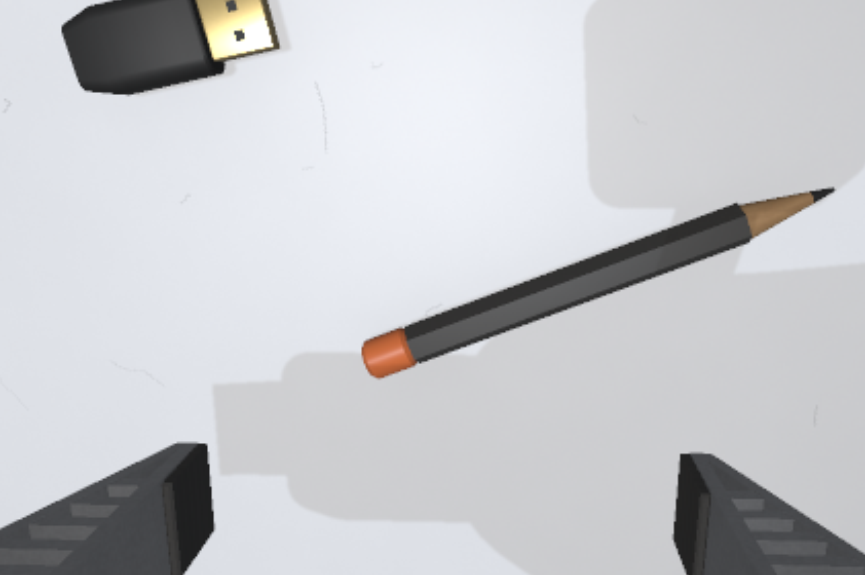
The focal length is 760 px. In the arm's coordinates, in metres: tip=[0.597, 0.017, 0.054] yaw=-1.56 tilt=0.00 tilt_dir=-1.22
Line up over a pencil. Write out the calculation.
Pencil: at (580, 282)
Where the gripper would land: (456, 413)
Offset right in the picture ≈ 0.025 m
Offset up in the picture ≈ 0.032 m
Picture right, in the arm's axes = (cos(yaw), sin(yaw)) = (cos(-1.56), sin(-1.56)) = (0.011, -1.000)
Picture up, in the arm's axes = (-sin(yaw), cos(yaw)) = (1.000, 0.011)
Move = offset right × picture right + offset up × picture up = 0.025 × (0.011, -1.000) + 0.032 × (1.000, 0.011) = (0.032, -0.025) m
New position = tip + move = (0.597, 0.017) + (0.032, -0.025) = (0.629, -0.008) m
Distance to move = √(0.032² + (-0.025)²) = 0.041 m
Lined up before moving (within 0.02 m)? 0.041 ≥ 0.02, so no
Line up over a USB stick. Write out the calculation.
USB stick: at (167, 35)
Where the gripper would land: (456, 413)
Offset right in the picture ≈ -0.052 m
Offset up in the picture ≈ 0.078 m
Picture right, in the arm's axes = (cos(yaw), sin(yaw)) = (cos(-1.56), sin(-1.56)) = (0.011, -1.000)
Picture up, in the arm's axes = (-sin(yaw), cos(yaw)) = (1.000, 0.011)
Move = offset right × picture right + offset up × picture up = -0.052 × (0.011, -1.000) + 0.078 × (1.000, 0.011) = (0.077, 0.053) m
New position = tip + move = (0.597, 0.017) + (0.077, 0.053) = (0.674, 0.070) m
Distance to move = √(0.077² + 0.053²) = 0.093 m
Lined up before moving (within 0.02 m)? 0.093 ≥ 0.02, so no
